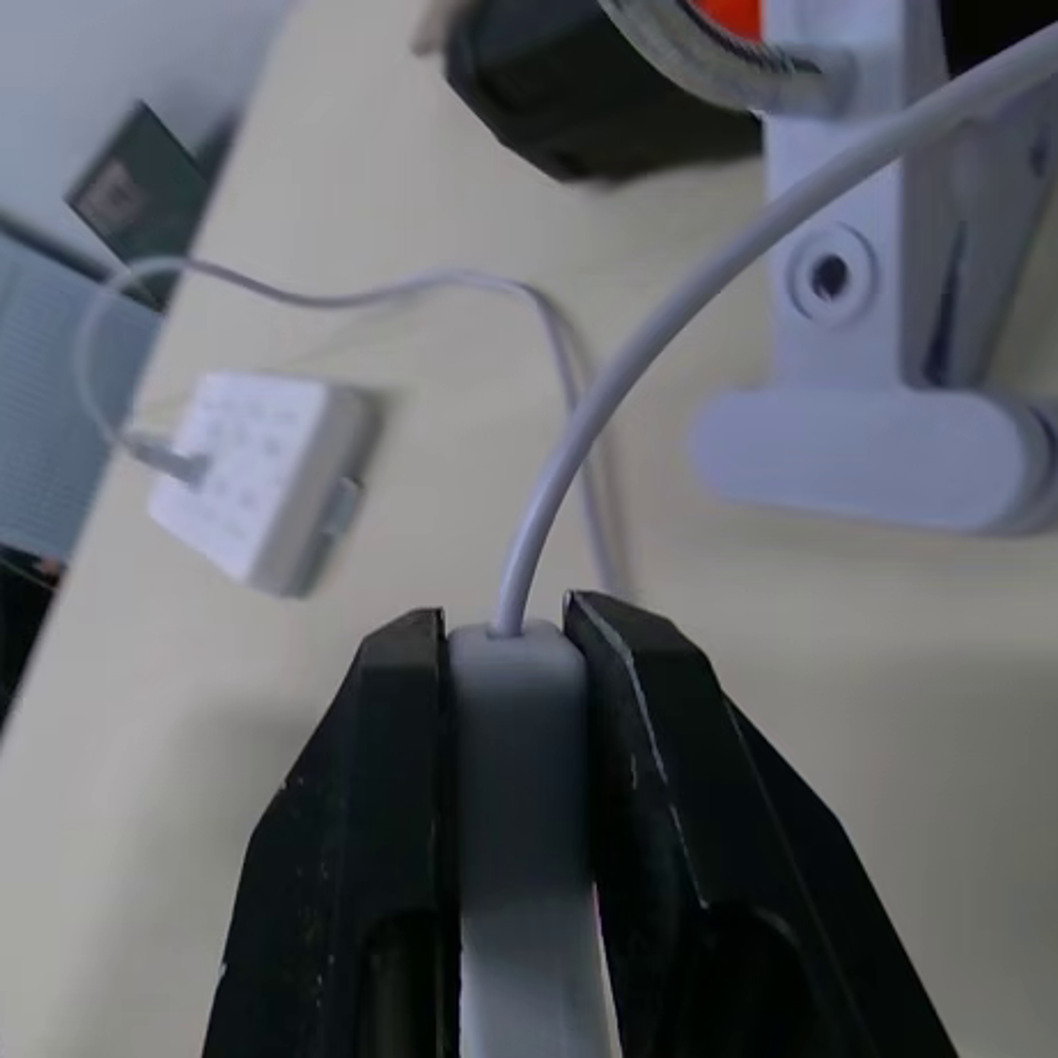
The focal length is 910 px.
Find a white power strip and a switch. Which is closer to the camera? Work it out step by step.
White power strip: at (258, 485), depth ≈ 36.0 cm
Switch: at (515, 756), depth ≈ 8.2 cm
Compare the depths: 8.2 < 36.0
Closer to the camera: switch
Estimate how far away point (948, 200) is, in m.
0.16
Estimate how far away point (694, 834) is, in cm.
6.3
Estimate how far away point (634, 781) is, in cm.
7.2
